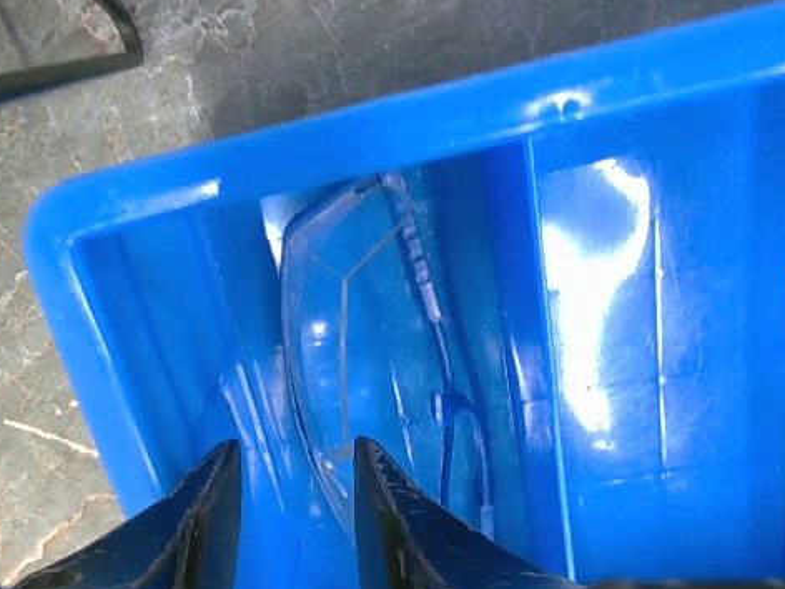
Does the blue tray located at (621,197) lie on the left-hand or right-hand side of the gripper? Answer: Right, as far as I can tell.
5 inches forward along the gripper axis — would that still leave it short of the blue tray? Yes or no? Answer: No
